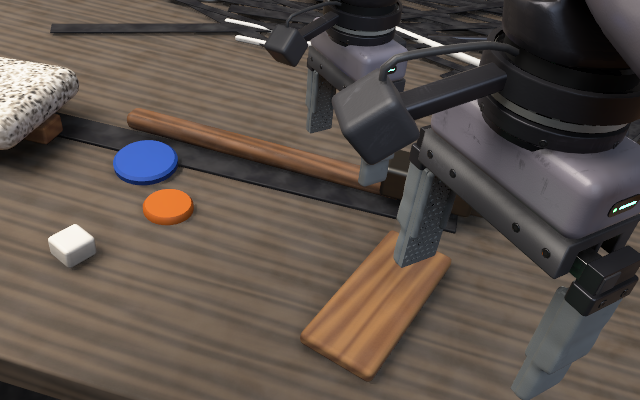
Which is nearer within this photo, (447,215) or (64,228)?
(447,215)

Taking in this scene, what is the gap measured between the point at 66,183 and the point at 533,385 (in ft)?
2.31

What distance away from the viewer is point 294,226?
2.624 feet

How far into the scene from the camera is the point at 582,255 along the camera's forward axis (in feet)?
0.83

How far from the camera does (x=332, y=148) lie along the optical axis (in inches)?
37.66

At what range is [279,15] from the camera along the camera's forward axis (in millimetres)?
1325

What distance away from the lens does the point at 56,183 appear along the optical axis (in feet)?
2.68

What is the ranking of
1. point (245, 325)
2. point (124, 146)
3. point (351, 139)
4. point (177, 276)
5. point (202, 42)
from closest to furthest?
1. point (351, 139)
2. point (245, 325)
3. point (177, 276)
4. point (124, 146)
5. point (202, 42)

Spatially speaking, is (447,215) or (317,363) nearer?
(447,215)

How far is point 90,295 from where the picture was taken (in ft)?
2.21

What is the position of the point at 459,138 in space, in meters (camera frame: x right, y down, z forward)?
(0.065, -0.029, 0.280)

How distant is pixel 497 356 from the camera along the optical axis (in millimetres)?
665

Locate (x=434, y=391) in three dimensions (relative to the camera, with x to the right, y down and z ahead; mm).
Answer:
(119, 199, 621)

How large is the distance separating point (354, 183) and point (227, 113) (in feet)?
0.93

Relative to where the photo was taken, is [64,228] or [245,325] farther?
[64,228]

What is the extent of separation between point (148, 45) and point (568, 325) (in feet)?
3.52

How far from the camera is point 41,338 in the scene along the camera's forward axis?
2.037ft

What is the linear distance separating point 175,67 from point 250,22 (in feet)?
0.81

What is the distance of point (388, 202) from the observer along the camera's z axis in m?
0.85

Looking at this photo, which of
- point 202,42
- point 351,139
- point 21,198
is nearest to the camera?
point 351,139

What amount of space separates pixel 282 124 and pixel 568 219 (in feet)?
2.58

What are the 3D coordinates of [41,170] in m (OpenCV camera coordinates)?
(-0.390, -0.041, 0.836)

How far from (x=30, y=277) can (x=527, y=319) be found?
0.58 m
